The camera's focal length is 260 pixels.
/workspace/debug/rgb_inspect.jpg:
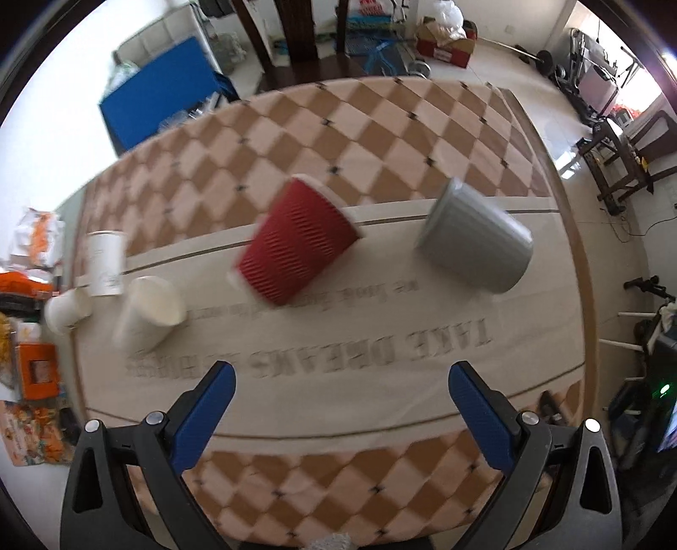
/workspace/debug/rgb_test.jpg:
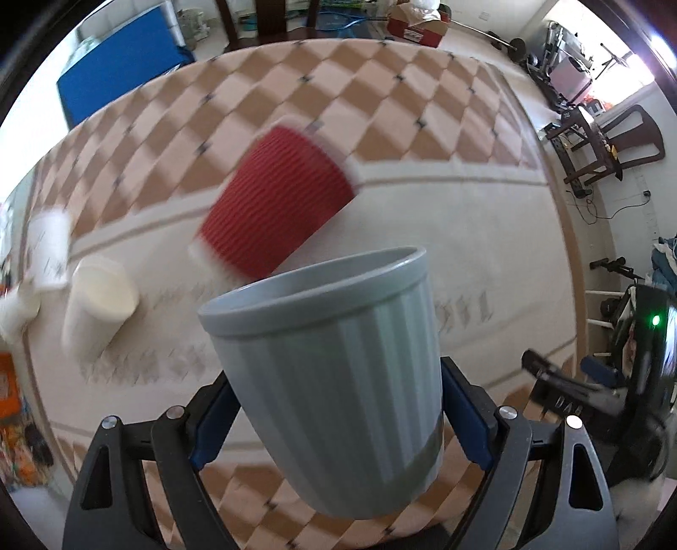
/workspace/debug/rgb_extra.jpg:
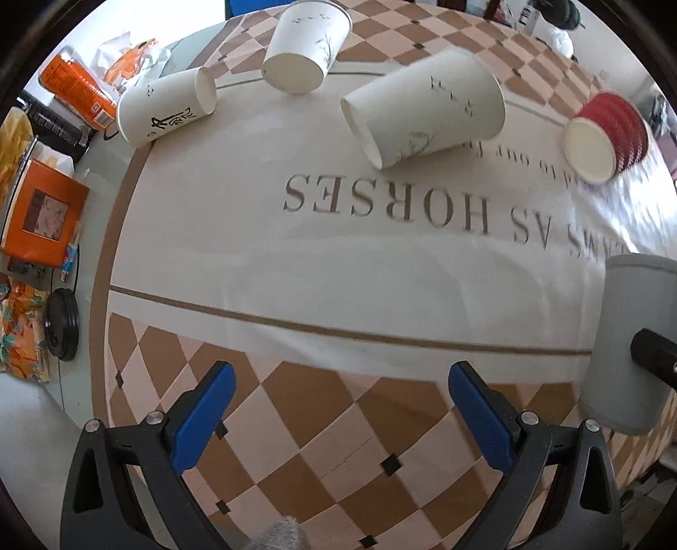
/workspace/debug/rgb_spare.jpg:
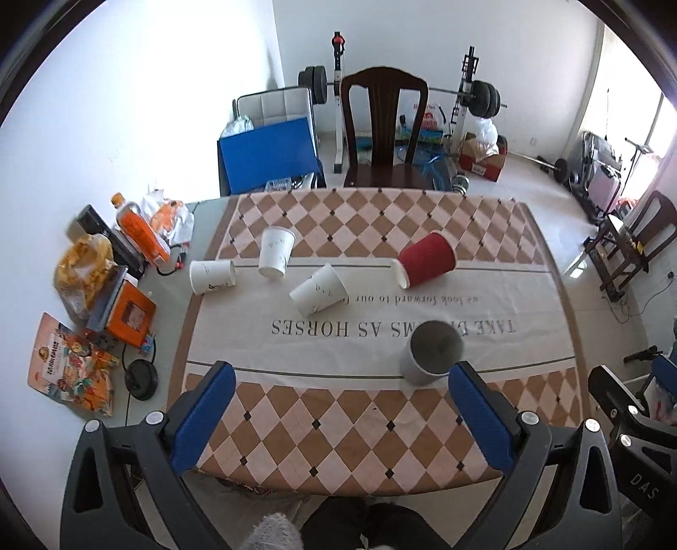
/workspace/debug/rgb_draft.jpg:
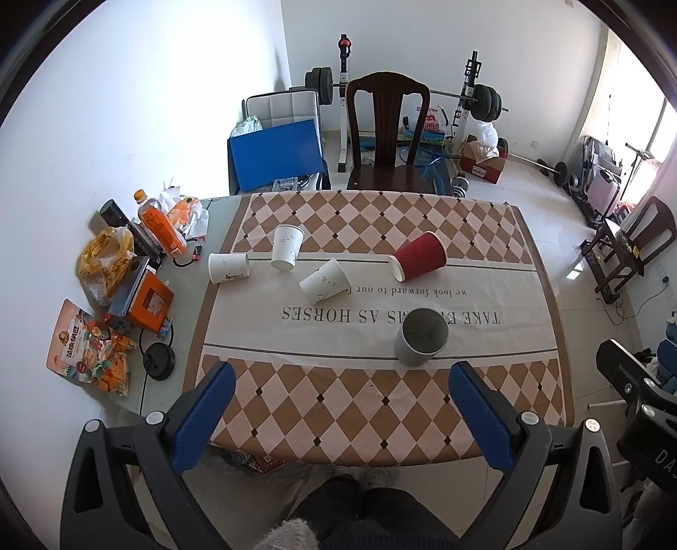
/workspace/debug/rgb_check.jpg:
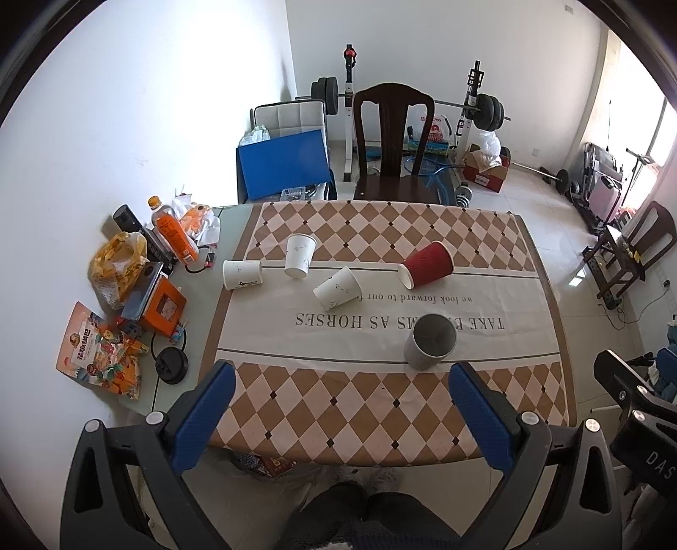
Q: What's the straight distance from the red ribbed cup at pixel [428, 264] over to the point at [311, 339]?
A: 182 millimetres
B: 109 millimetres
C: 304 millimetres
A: C
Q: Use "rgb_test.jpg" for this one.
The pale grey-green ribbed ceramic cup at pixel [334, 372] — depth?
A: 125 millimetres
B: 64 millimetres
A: B
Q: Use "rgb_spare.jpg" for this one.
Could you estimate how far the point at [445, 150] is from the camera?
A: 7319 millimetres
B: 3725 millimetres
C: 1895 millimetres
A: C
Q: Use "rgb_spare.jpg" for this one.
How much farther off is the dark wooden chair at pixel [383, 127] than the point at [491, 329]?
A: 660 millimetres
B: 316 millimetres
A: A
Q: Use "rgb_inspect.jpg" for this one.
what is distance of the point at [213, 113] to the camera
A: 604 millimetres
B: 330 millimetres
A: B
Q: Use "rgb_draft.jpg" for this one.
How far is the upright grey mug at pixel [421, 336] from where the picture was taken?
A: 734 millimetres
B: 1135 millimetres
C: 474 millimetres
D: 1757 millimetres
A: C
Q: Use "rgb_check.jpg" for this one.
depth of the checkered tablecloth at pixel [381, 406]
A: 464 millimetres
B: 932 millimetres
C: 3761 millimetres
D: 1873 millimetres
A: A
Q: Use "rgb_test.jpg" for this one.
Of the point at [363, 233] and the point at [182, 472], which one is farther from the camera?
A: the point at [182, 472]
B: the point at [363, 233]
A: B
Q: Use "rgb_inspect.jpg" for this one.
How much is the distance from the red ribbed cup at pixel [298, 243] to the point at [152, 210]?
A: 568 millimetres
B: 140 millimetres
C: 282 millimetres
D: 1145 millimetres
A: C
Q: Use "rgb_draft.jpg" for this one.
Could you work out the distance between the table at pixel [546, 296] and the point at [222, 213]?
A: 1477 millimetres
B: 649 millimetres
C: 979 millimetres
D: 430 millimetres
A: C
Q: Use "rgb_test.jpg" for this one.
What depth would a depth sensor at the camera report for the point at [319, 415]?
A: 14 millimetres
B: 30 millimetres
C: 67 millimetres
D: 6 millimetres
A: C
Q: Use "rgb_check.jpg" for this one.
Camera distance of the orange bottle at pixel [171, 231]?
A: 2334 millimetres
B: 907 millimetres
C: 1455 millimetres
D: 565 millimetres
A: D
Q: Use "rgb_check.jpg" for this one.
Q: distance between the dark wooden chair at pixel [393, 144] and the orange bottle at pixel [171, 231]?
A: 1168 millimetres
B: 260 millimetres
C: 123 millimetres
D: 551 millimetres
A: A
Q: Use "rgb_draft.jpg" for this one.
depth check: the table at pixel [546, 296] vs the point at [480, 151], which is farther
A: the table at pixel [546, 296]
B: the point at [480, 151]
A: B
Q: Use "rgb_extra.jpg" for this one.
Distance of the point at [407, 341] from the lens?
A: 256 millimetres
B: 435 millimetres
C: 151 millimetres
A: C
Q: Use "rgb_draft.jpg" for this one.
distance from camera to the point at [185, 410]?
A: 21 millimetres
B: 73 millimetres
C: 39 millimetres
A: B
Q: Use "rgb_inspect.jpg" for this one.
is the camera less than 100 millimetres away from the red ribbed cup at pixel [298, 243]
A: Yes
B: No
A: B
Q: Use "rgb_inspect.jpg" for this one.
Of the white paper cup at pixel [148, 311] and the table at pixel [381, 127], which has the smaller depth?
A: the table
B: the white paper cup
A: B
